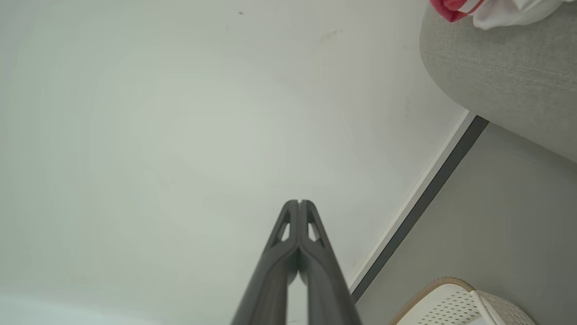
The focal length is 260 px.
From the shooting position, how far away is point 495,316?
30.2 cm

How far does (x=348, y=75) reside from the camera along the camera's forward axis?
535 millimetres

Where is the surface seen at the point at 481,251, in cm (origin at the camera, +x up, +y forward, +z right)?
(-18.7, 49.3, 40.9)

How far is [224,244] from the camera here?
2.376 feet

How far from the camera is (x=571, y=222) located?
0.36m

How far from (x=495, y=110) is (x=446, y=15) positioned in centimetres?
11.8

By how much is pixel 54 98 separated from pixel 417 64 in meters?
0.75

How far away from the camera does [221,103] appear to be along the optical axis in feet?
1.82

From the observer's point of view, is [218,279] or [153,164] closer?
[153,164]

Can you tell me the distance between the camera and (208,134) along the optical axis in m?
0.58

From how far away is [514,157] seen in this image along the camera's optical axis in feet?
1.63

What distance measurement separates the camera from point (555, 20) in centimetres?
17.2

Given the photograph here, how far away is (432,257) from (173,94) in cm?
71.8

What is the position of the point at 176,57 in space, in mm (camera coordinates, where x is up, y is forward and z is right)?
(199, 516, -215)

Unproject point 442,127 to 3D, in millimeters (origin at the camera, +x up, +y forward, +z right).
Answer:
(83, 590, 363)

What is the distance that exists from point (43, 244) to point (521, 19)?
1071mm

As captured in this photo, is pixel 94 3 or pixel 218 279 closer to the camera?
pixel 94 3

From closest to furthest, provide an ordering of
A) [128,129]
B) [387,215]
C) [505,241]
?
[505,241]
[128,129]
[387,215]

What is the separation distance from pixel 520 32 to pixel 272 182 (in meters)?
0.52

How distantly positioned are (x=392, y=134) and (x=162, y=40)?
510mm

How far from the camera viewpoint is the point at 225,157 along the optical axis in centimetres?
60.8

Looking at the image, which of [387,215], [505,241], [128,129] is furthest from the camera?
[387,215]

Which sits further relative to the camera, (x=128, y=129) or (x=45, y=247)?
(x=45, y=247)
